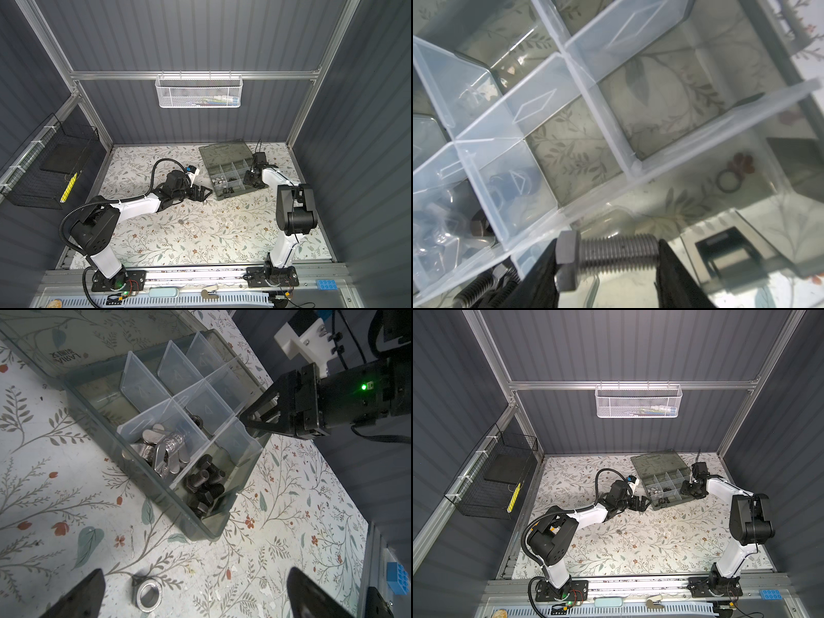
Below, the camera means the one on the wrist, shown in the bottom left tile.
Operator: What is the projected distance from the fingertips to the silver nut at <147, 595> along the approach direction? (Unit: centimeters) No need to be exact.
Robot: Around 4 cm forward.
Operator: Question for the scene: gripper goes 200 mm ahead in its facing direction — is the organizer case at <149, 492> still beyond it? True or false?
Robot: false
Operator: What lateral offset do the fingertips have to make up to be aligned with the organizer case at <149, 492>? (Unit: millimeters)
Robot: Roughly 46 mm to the left.
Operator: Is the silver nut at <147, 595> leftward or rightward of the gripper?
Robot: Left, as far as I can tell.
